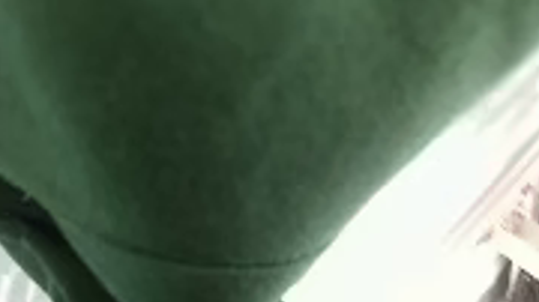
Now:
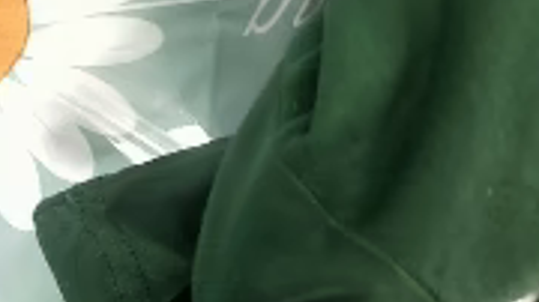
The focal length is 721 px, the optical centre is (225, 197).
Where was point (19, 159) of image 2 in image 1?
out of view
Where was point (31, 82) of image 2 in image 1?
out of view
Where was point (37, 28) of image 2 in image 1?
out of view
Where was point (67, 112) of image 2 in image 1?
out of view
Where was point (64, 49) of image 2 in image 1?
out of view
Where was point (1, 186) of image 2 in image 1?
out of view
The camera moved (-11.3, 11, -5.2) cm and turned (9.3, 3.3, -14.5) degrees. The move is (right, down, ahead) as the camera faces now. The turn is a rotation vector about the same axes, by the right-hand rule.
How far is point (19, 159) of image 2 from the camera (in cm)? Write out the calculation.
In image 1: out of view, so can't triangulate
Depth by eye ≈ 19.2 cm
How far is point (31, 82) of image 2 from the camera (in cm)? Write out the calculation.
In image 1: out of view, so can't triangulate
Depth by eye ≈ 18.3 cm
